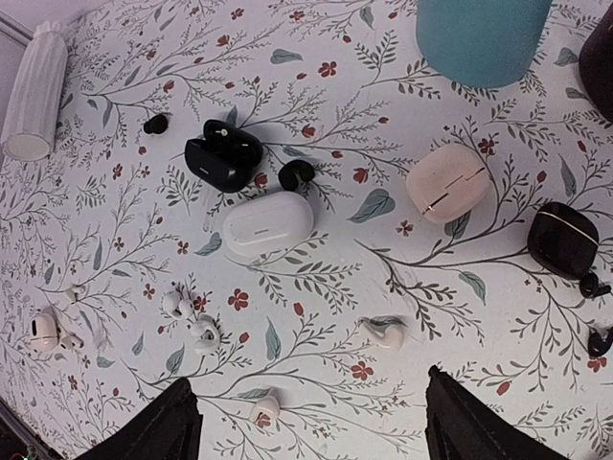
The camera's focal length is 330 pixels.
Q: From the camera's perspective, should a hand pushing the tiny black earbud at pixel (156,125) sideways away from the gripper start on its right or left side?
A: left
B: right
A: B: right
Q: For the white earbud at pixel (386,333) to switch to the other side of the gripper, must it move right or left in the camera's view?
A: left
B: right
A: A: left
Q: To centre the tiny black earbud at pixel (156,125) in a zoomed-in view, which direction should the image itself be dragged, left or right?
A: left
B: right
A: B: right
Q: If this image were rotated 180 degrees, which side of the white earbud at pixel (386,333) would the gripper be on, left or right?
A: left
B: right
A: B: right
